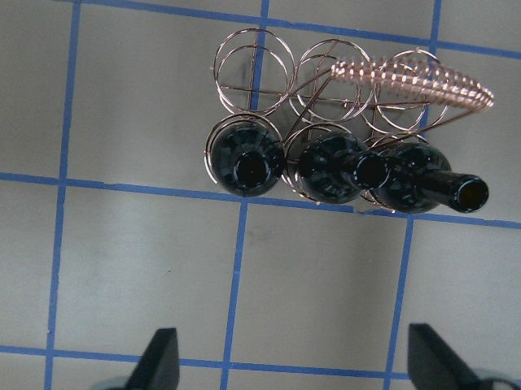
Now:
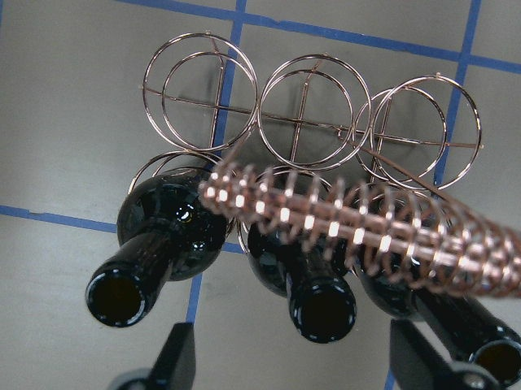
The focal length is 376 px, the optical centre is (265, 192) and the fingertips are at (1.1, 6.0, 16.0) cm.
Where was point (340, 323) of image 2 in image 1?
[379, 171]
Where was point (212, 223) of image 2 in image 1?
[278, 155]
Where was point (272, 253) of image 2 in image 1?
[321, 170]
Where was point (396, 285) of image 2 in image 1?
[404, 186]
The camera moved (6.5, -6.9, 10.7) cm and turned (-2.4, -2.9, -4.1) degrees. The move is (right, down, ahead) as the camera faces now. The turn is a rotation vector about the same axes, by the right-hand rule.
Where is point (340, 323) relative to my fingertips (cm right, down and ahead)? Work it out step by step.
Match in image 1: (379, 171)
Lens distortion: small
Without the rotation = (379, 171) rotated by (2.4, 2.9, 4.1) degrees = (402, 164)
Parallax in y = 164 - 323 = -159 px
Pixels from centre = 164 - 192 = -28 px
Depth = (focal length * move down - pixels from centre * move ahead) / parallax = (376 * (-6.9) - (-28) * 10.7) / (-159) = (-2594.4 - (-299.6)) / (-159) = -2294.8 / (-159) = 14.4 cm
Right of the camera = (x - centre x) * depth / focal length = (340 - 265) * 14.4 / 376 = 2.9 cm
Down from the camera = (y - centre y) * depth / focal length = (323 - 192) * 14.4 / 376 = 5.0 cm
Offset = (right, down, depth) - fingertips = (2.9, 5.0, 14.4) - (1.1, 6.0, 16.0) = (1.8, -1.0, -1.6) cm
Between the fingers? maybe
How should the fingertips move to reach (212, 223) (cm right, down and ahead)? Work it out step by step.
Match in image 1: (278, 155)
Lens distortion: small
Without the rotation = (278, 155) rotated by (2.4, 2.9, 4.1) degrees = (300, 141)
Parallax in x = 300 - 212 = 88 px
Pixels from centre = 300 - 265 = 35 px
Depth = (focal length * move right - pixels from centre * move ahead) / parallax = (376 * 6.5 - 35 * 10.7) / 88 = (2444 - 374.5) / 88 = 2069.5 / 88 = 23.5 cm
Right of the camera = (x - centre x) * depth / focal length = (212 - 265) * 23.5 / 376 = -3.3 cm
Down from the camera = (y - centre y) * depth / focal length = (223 - 192) * 23.5 / 376 = 1.9 cm
Offset = (right, down, depth) - fingertips = (-3.3, 1.9, 23.5) - (1.1, 6.0, 16.0) = (-4.4, -4.1, 7.5) cm
Between the fingers? no
